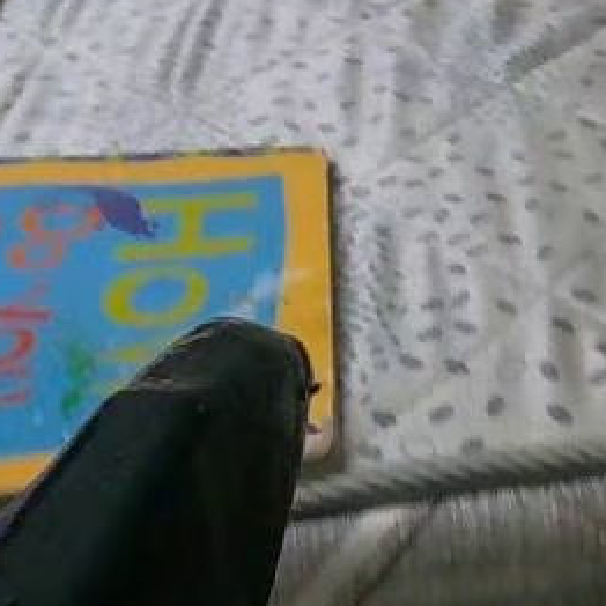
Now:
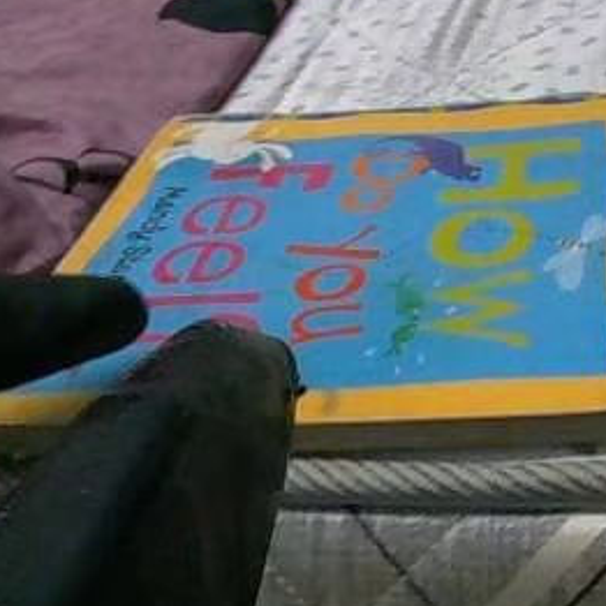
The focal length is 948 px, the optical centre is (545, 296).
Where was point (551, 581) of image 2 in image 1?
[355, 568]
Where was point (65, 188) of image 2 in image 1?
out of view
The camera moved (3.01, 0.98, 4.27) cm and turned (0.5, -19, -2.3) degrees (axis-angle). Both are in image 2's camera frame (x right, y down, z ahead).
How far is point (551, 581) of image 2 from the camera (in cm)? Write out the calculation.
Same point in image 1: (355, 568)
Lens distortion: small
With the camera's turn undone = (355, 568) rotated by (-0.5, 19, 2.3) degrees = (662, 572)
Parallax in x = 662 − 551 = 111 px
Pixels from centre = 662 − 545 = 117 px
Depth = (focal length × move right − pixels from centre × move ahead) / parallax = (948 × 3.01 − 117 × 4.27) / 111 = (2853.48 − 499.59) / 111 = 2353.89 / 111 = 21.2 cm
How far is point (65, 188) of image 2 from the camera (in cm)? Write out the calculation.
Same point in image 1: out of view, so can't triangulate
Estimated depth ≈ 34.0 cm
